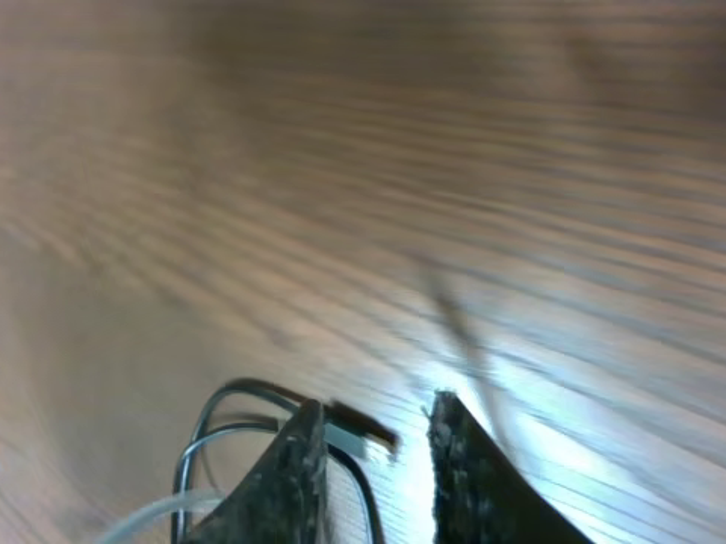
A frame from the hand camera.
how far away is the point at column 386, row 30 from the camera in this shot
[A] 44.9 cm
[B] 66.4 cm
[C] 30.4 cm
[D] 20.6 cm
D
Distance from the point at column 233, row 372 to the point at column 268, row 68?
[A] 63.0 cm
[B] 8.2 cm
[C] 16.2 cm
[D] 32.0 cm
C
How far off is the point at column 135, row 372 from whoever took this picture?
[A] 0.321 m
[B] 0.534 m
A
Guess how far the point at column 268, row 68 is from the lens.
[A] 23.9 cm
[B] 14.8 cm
A
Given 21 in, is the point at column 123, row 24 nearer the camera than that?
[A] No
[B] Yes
B
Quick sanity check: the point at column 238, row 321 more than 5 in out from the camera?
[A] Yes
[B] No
A
